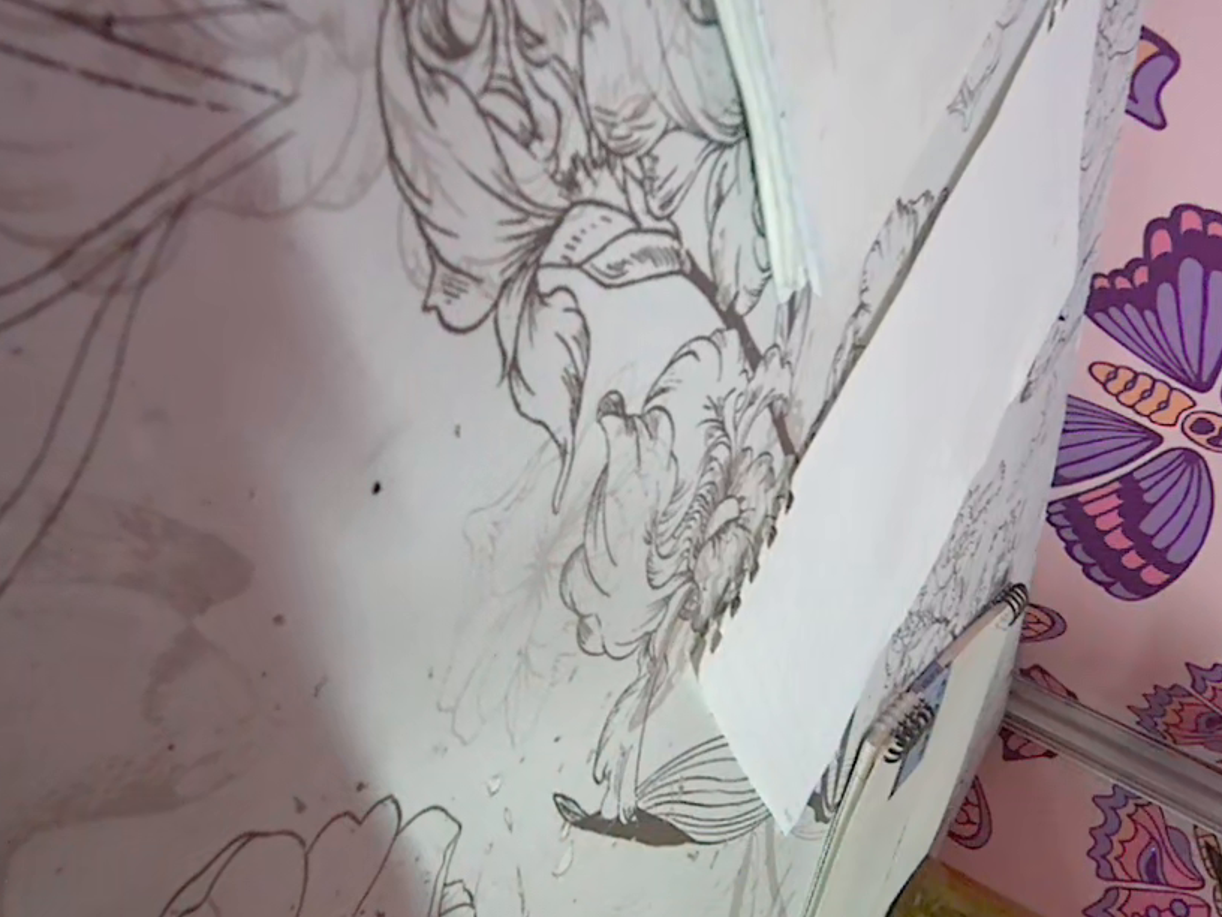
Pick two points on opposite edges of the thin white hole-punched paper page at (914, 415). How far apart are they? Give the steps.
Actual size ≈ 25.6 cm
Edges: (739, 762), (1092, 66)
Apparent size = √((1092 − 739)² + (762 − 66)²) = 780 px
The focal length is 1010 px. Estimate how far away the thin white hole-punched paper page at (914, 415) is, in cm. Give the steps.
Distance = focal length × actual size ÷ apparent size = 1010 × 25.6 ÷ 780 = 33.1 cm
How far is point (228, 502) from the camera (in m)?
0.110
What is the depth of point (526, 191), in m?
0.133
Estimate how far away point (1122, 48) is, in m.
0.384
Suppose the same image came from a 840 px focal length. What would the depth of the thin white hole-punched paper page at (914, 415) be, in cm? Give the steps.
Distance = focal length × actual size ÷ apparent size = 840 × 25.6 ÷ 780 = 27.6 cm
